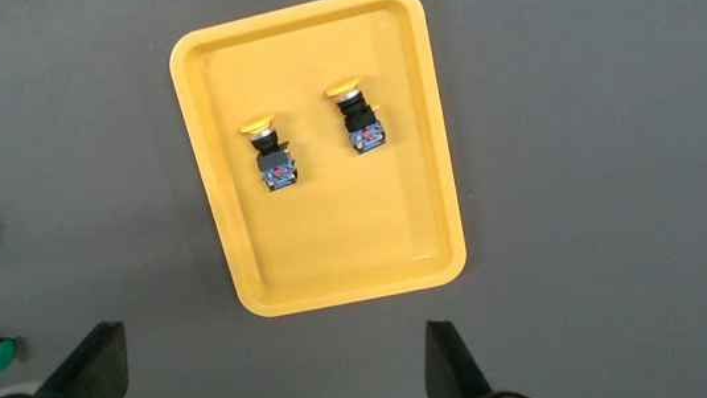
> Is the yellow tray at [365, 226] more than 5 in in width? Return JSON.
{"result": true}
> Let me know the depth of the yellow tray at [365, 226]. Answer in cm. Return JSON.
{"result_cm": 59.2}
